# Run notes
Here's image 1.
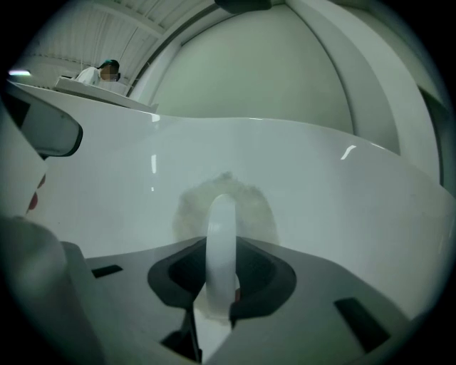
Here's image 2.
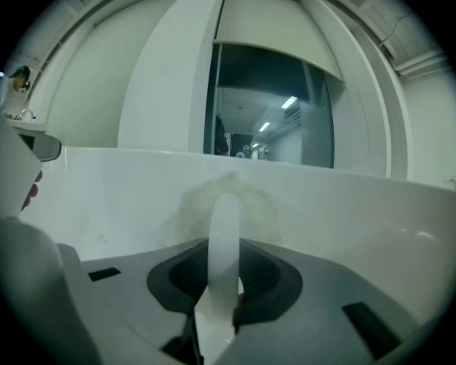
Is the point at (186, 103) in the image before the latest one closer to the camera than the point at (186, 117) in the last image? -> no
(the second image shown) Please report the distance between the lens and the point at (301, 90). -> 738 millimetres
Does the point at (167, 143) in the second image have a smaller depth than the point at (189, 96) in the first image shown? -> yes
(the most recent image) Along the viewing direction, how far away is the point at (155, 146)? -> 233 millimetres
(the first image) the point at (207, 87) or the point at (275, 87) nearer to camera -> the point at (275, 87)
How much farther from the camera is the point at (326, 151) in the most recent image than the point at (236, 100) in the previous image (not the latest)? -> 250 millimetres
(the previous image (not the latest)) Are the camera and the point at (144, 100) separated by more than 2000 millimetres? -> no
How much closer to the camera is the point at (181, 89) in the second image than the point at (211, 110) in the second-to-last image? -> 273 millimetres
